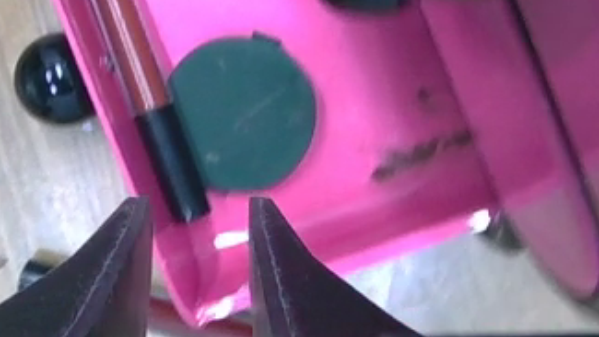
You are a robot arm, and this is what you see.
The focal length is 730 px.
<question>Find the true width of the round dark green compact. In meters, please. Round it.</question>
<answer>0.04m.</answer>
